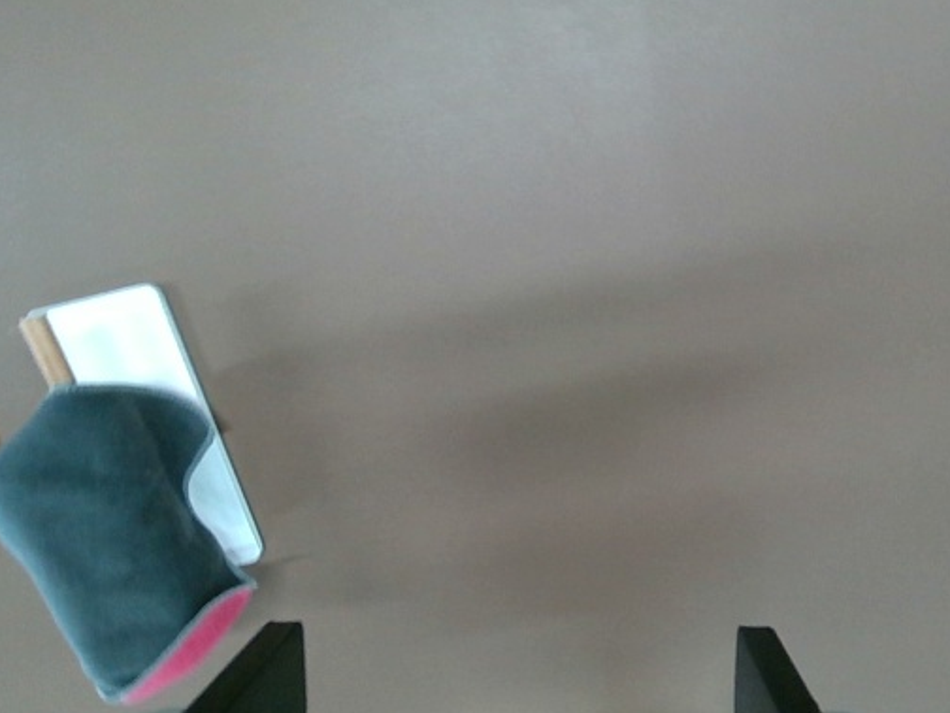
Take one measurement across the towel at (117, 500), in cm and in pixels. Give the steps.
True span ≈ 21.7 cm
Opposite edges: (47, 395), (214, 646)
Span in pixels = √((214 - 47)² + (646 - 395)²) = 301 px
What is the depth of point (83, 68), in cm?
50.2
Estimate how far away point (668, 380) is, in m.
0.576
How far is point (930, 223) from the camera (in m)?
0.543
